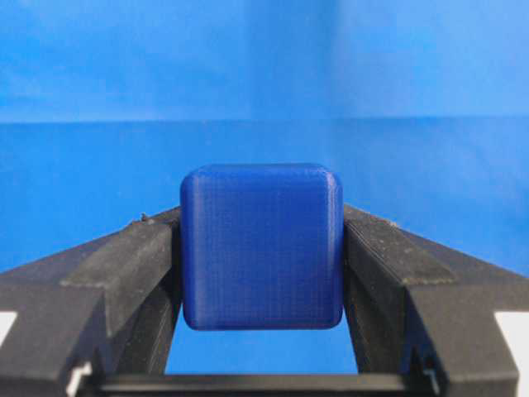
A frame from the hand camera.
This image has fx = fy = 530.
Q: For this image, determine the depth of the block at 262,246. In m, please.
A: 0.134
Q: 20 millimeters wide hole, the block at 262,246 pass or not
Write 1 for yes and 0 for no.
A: 0
